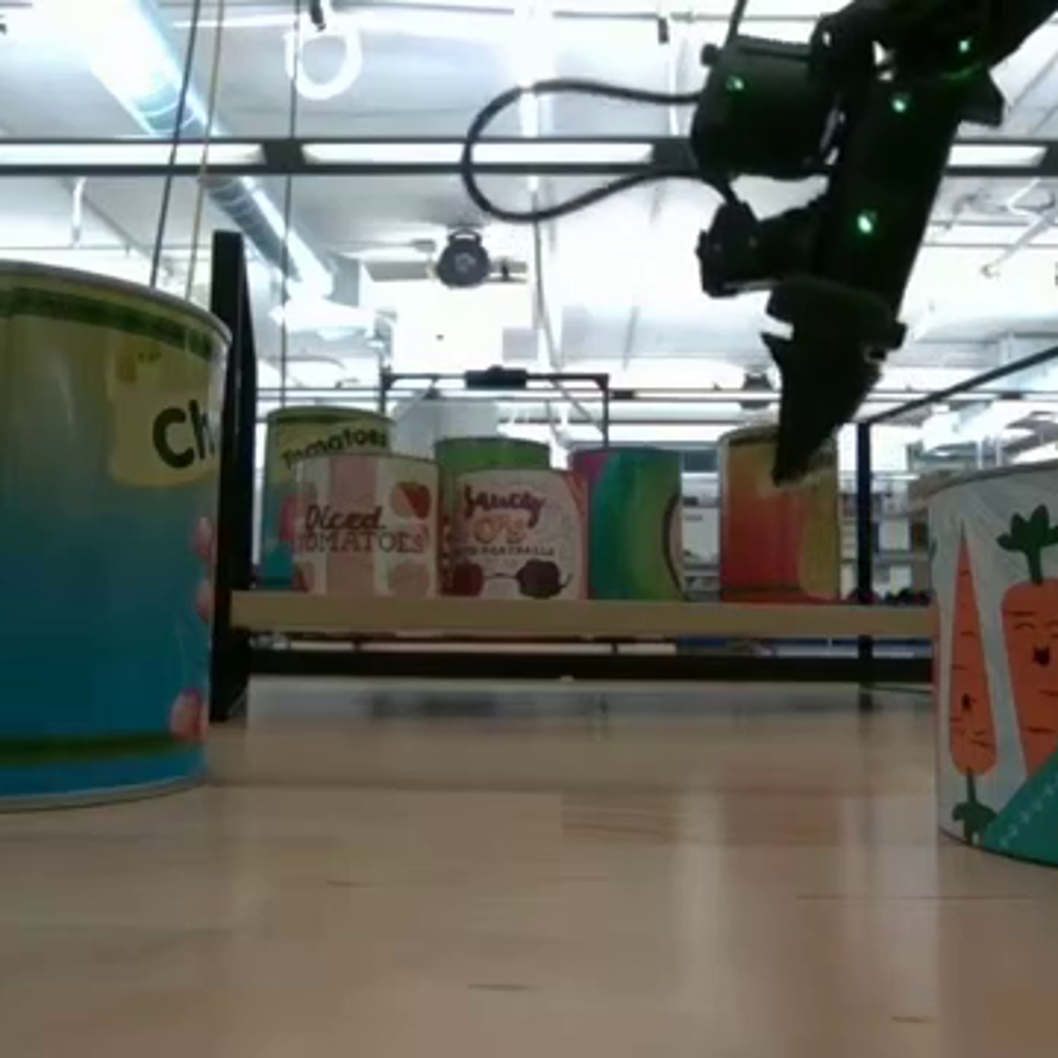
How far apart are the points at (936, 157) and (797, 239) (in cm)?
7.7
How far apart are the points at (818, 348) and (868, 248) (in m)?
0.07
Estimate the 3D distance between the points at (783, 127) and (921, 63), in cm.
8.1
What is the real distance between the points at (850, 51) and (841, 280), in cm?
15.0
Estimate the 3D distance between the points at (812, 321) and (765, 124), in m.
0.14
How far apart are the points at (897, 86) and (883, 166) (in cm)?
3.8
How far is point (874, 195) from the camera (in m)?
0.48
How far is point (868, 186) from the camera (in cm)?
48.1
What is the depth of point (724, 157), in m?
0.53
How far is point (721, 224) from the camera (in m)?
0.49
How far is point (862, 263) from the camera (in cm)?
48.6
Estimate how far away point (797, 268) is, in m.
0.44
